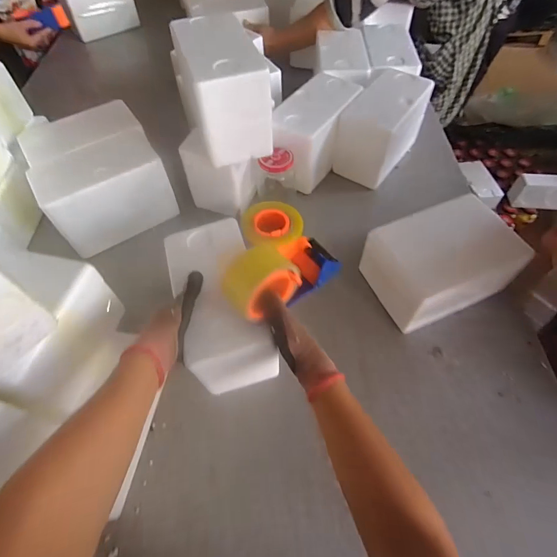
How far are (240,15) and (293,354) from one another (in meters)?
1.031

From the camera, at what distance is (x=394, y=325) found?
2.007 ft

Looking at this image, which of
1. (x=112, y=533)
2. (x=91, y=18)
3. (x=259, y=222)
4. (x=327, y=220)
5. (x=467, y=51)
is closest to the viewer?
(x=112, y=533)

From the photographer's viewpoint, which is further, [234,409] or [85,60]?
[85,60]

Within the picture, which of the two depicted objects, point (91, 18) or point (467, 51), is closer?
point (467, 51)

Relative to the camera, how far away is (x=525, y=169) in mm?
1697

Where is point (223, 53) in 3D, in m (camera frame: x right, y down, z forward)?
(-0.087, -0.358, 0.548)

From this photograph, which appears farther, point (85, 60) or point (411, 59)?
point (85, 60)

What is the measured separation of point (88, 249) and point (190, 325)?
0.375 meters

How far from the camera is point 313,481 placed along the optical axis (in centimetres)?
49.3

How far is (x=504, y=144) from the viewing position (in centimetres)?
171.1

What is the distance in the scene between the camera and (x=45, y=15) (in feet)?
3.724

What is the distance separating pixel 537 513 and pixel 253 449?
1.298ft

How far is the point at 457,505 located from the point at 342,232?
0.542m

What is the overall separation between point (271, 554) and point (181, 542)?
12.2cm

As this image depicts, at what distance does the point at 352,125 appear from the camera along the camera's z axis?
2.444 feet

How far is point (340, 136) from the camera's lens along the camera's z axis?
0.776 metres

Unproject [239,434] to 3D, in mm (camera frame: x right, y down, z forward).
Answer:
(-59, 238, 527)

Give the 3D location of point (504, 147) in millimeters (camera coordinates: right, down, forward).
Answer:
(1119, -651, 1711)

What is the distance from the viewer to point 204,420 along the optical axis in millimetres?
542

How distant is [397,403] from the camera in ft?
1.811

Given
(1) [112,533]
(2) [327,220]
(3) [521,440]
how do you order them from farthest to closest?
(2) [327,220] → (3) [521,440] → (1) [112,533]
